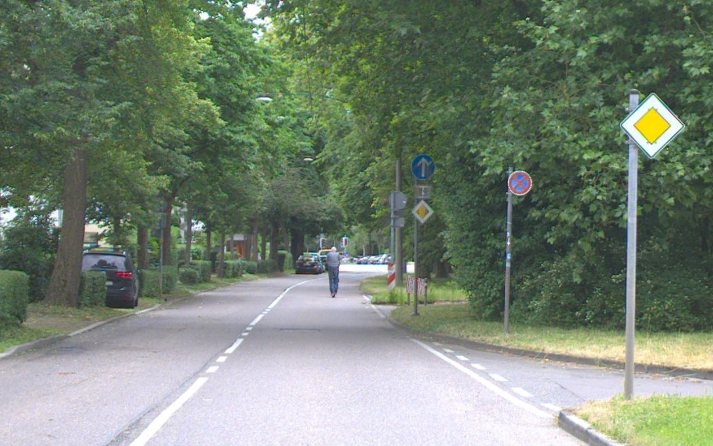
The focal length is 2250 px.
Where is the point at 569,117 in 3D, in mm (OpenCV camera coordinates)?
(3702, -1823, 39077)

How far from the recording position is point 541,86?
39.4 m

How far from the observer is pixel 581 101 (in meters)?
38.5

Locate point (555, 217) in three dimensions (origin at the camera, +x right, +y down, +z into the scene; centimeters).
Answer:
(385, -11, 4340)

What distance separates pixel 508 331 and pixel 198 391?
50.7 ft

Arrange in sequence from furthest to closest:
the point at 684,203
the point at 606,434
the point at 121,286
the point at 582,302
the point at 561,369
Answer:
the point at 121,286, the point at 582,302, the point at 684,203, the point at 561,369, the point at 606,434

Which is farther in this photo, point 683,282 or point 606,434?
point 683,282

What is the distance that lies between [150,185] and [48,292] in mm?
17616

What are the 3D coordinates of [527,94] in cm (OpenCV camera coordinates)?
(299, -222, 3916)

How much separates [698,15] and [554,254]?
574 centimetres

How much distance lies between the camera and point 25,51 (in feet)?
138

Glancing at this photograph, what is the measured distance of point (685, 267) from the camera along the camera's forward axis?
3979cm

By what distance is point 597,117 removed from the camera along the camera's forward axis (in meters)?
39.6

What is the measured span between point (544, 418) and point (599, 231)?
74.2 ft

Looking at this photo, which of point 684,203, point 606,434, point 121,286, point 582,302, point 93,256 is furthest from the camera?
point 121,286

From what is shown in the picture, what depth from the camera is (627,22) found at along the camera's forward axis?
39659 millimetres

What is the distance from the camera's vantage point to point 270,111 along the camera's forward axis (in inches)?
2940

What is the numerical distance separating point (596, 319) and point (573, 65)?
4.74 meters

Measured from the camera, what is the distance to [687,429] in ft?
54.6

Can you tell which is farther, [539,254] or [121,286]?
[121,286]

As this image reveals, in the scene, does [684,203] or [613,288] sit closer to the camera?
[684,203]

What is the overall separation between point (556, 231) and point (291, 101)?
37.7 metres

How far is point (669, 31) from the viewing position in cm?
3913
